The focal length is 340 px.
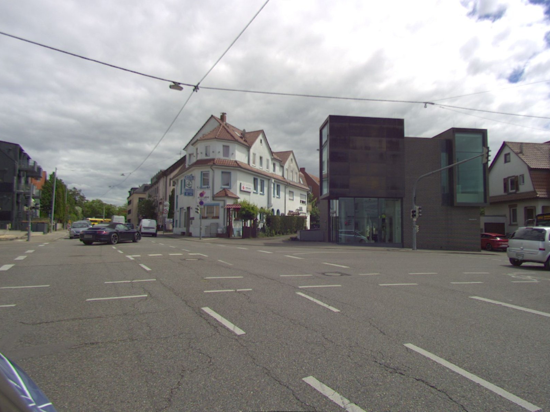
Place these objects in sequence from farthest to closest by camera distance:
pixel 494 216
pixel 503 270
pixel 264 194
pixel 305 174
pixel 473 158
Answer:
1. pixel 305 174
2. pixel 264 194
3. pixel 494 216
4. pixel 473 158
5. pixel 503 270

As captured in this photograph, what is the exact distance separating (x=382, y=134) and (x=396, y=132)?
44.2 inches

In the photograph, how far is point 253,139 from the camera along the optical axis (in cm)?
4135

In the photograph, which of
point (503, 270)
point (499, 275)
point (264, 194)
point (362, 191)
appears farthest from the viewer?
point (264, 194)

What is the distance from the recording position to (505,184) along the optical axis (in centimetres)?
3324

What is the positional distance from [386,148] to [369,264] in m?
16.4

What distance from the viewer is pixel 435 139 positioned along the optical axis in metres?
27.4

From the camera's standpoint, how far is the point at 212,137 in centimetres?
3723

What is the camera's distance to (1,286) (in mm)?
7282

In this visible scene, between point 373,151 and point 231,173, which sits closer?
point 373,151

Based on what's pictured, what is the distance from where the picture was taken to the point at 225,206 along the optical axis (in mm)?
35214

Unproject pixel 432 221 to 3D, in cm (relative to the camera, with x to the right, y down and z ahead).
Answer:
(1256, 123, 2683)

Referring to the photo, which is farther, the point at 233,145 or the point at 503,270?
the point at 233,145

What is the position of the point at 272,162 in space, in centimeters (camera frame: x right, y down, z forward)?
(-28, -570, 4597)

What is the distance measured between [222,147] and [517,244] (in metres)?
29.8

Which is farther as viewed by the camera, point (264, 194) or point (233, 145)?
point (264, 194)

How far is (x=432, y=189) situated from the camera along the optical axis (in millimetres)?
27038

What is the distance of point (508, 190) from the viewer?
32978mm

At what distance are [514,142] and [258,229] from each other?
26836 mm

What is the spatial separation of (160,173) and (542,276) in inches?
2758

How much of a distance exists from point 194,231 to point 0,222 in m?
21.0

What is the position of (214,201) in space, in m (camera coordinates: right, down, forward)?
(-6.23, -0.47, 35.73)

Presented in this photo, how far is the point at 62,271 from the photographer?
9.34 meters
